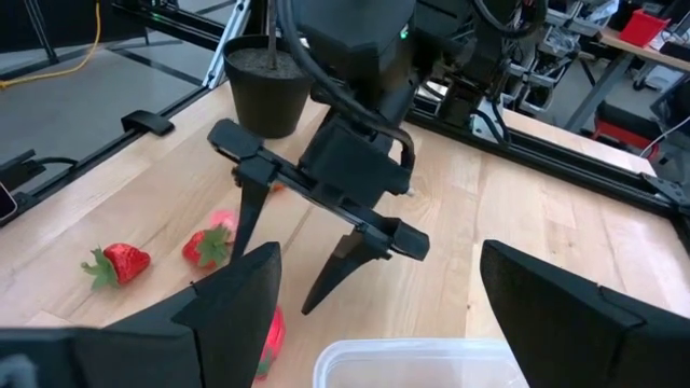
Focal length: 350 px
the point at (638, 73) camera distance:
3.45 m
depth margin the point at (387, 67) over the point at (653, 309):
0.15 m
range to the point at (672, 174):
2.15 m
